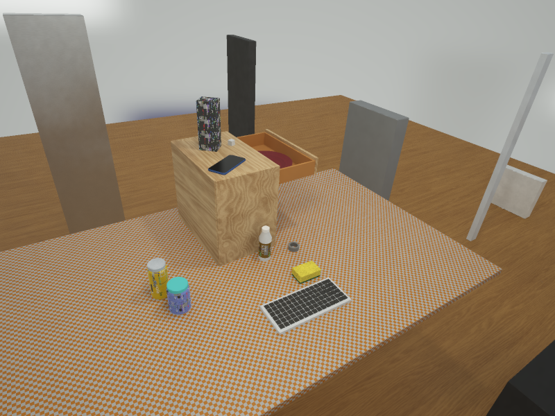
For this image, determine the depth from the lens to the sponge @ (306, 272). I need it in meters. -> 1.4 meters
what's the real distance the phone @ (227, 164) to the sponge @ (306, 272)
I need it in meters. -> 0.5 meters
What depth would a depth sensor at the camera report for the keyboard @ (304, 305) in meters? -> 1.2 meters
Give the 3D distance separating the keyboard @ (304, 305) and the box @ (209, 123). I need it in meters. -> 0.8 meters
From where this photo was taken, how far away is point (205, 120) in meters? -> 1.4 meters
